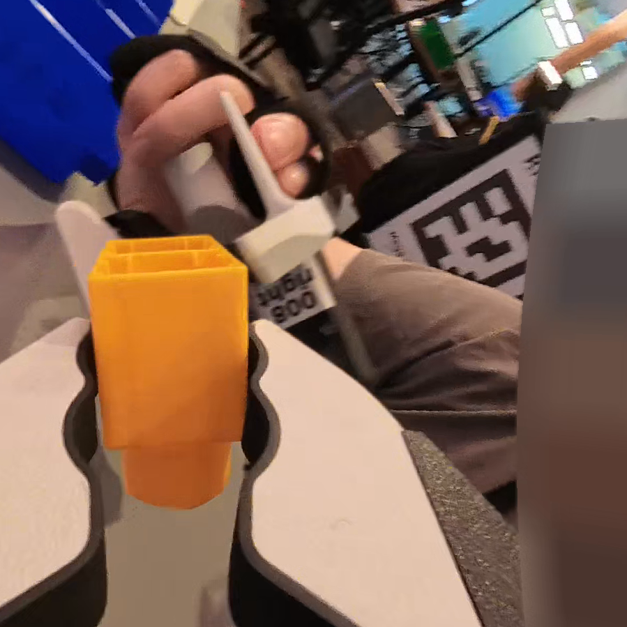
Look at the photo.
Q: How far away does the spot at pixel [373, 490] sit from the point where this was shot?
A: 8.5 cm
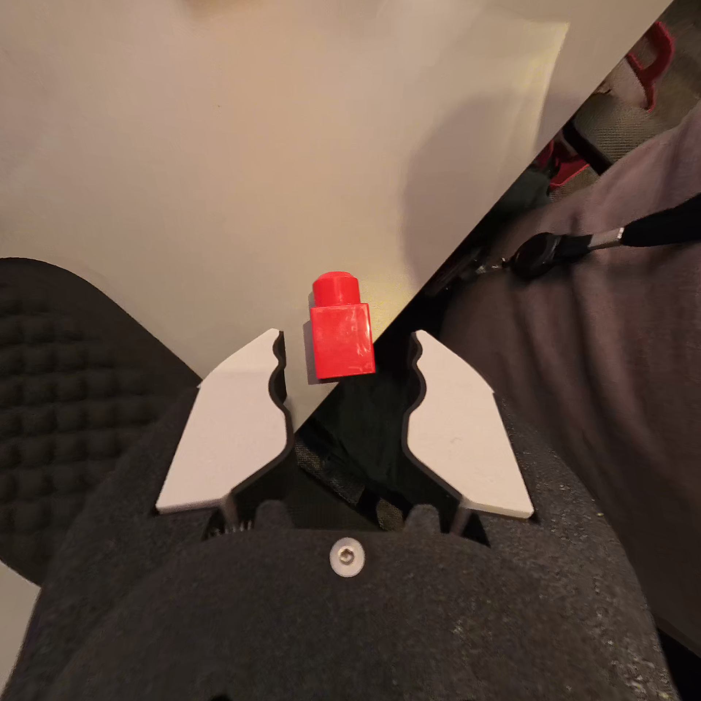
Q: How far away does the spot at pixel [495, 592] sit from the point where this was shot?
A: 4.6 cm
